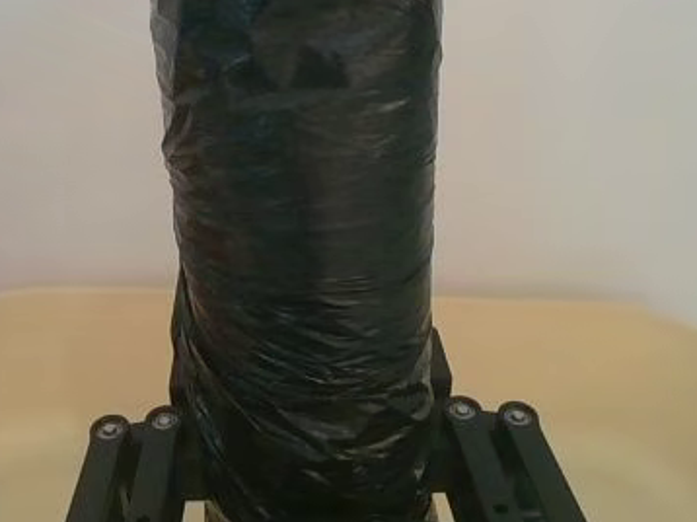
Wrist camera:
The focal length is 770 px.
Prompt: What's the camera's distance to the garbage bag at pixel column 298, row 98?
Response: The depth is 3.8 inches.

Prompt: From where the camera stands, is pixel column 220, row 431 or pixel column 203, row 100 closer?
Response: Pixel column 203, row 100 is in front.

Prompt: camera to pixel column 322, row 482 distance pls
Response: It's about 5.0 inches away.

Prompt: Tell me which of pixel column 69, row 137 and pixel column 365, row 435 sits nearer to the lens.
Response: Pixel column 365, row 435 is nearer the lens.

Prompt: From the camera, how far is pixel column 407, row 443?
Response: Roughly 5.3 inches from the viewpoint.

Prompt: What's the depth of pixel column 390, row 53 in this frame?
Response: 3.9 inches.

